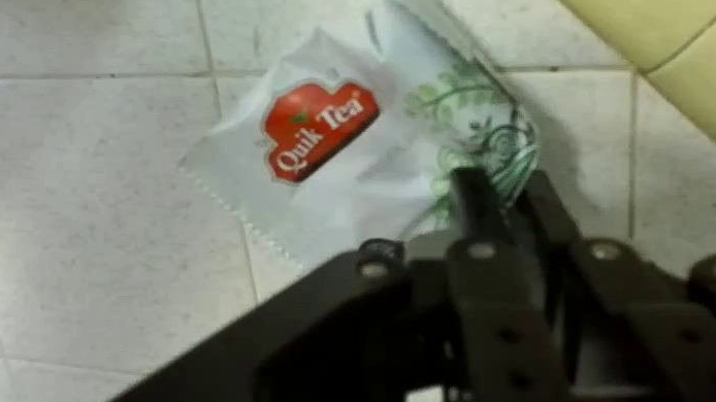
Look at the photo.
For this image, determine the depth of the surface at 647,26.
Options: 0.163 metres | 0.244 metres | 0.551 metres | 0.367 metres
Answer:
0.163 metres
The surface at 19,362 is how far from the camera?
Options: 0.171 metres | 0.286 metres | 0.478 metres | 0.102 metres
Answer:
0.286 metres
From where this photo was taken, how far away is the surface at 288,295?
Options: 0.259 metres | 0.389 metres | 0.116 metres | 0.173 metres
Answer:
0.116 metres
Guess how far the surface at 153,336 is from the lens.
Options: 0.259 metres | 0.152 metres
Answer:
0.259 metres
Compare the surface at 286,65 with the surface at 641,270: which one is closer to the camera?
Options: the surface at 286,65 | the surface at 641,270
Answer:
the surface at 641,270
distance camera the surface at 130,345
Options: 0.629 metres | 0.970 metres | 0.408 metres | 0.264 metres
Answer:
0.264 metres
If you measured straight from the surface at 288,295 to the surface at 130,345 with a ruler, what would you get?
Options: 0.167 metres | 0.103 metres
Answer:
0.167 metres
